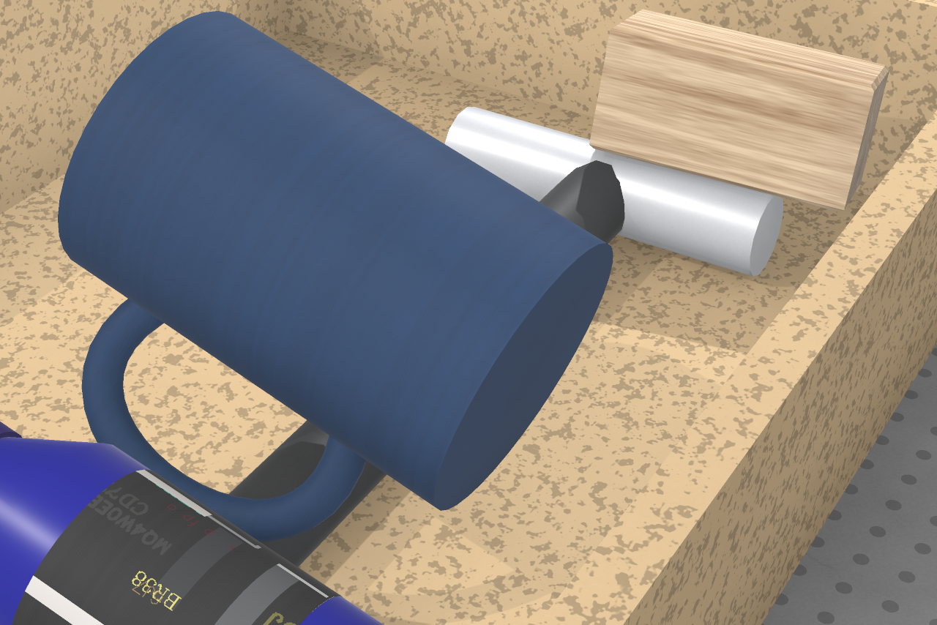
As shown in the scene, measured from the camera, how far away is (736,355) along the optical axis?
492 mm

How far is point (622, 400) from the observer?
0.474 m

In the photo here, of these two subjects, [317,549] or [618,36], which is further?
[618,36]

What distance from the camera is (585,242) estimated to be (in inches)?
14.36

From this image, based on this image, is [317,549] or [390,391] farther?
[317,549]

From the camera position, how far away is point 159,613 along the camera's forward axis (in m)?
0.328

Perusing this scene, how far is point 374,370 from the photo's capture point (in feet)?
1.160

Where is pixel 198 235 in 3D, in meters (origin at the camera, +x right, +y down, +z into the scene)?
(-0.059, -0.017, 0.364)

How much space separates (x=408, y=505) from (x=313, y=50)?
0.268 m

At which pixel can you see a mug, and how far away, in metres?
(319,268), 0.356 metres

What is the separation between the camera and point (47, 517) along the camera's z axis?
336mm

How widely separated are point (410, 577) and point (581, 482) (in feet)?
0.188

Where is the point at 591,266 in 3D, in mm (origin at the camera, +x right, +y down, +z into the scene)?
(27, -10, 373)

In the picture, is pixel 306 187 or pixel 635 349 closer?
pixel 306 187

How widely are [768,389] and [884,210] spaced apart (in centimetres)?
8.4

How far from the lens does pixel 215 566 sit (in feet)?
1.098

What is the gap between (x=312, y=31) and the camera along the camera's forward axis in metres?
0.661

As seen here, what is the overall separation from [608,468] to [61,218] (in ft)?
0.526
